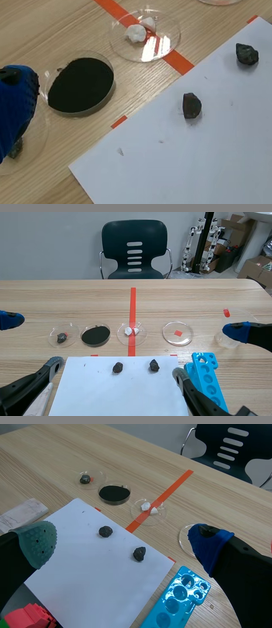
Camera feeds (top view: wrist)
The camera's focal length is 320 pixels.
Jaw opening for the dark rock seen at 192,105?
21 millimetres.
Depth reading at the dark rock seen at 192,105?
324 millimetres.
